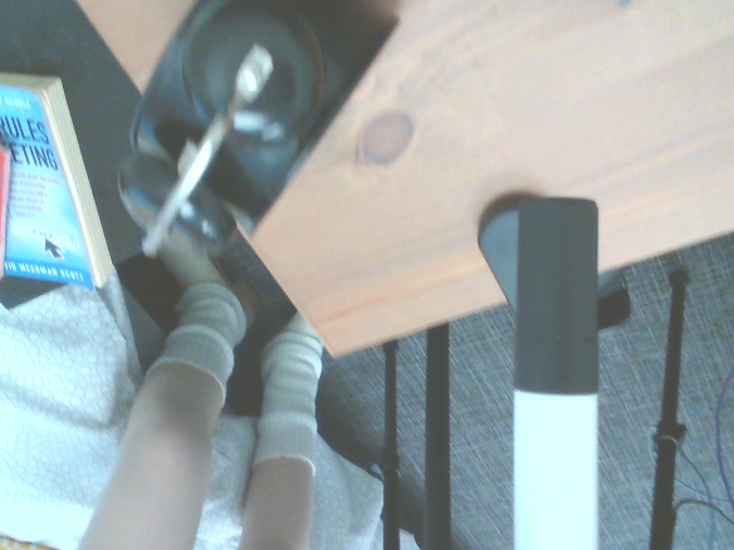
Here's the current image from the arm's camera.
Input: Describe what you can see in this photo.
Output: The view looks down on the corner of a pale table with a dark container and a shiny utensil on it. Below, someone's legs in bunched, light-coloured socks are visible beside a white textured cloth, and a paperback lies at the left. The floor is grey, with dark poles and some thin cables on the right.
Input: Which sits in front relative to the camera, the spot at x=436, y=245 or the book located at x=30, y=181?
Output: That would be the spot at x=436, y=245.
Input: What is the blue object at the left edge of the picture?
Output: A paperback book
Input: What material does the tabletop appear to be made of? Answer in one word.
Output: Wood
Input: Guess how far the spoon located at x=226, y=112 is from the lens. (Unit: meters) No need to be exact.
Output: Depth: 0.24 metres.
